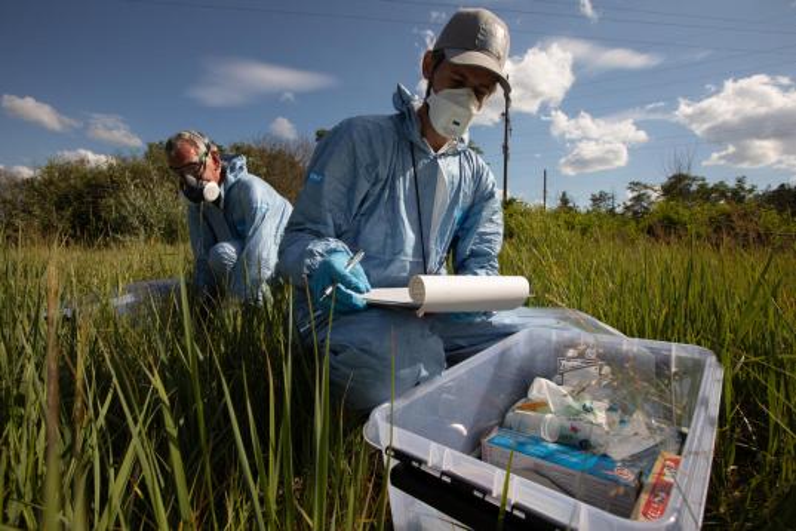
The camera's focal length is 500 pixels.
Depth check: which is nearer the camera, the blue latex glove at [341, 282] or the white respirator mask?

blue latex glove

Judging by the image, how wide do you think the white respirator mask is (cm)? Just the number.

12.9

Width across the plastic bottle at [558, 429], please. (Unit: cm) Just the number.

4.5

